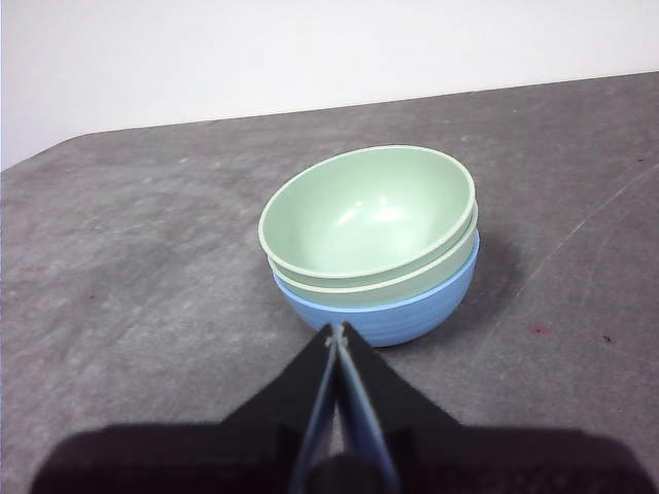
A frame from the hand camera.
Need the camera-distance difference: the spot at pixel x=232, y=227 minus the spot at pixel x=243, y=365.
Options: 4.0 cm | 17.7 cm | 1.9 cm | 8.5 cm

17.7 cm

Find the distance between the spot at pixel x=243, y=365 and the spot at pixel x=642, y=362.
Options: 13.3 cm | 7.5 cm | 23.6 cm

23.6 cm

Distance of the spot at pixel x=642, y=362 from camera < 40 cm?
Options: No | Yes

Yes

Find the distance between the spot at pixel x=145, y=421 and the camera.
Options: 14.0 cm | 20.0 cm | 9.7 cm | 28.7 cm

28.7 cm

the spot at pixel x=96, y=435 or the spot at pixel x=430, y=410 nearer to camera
Options: the spot at pixel x=96, y=435 | the spot at pixel x=430, y=410

the spot at pixel x=96, y=435

Quick one: depth of the spot at pixel x=330, y=155?
Options: 61.0 cm | 28.4 cm

61.0 cm

Length of the straight line joining the spot at pixel x=96, y=435 and the spot at pixel x=232, y=227?
Options: 20.2 cm | 44.2 cm | 9.3 cm

44.2 cm

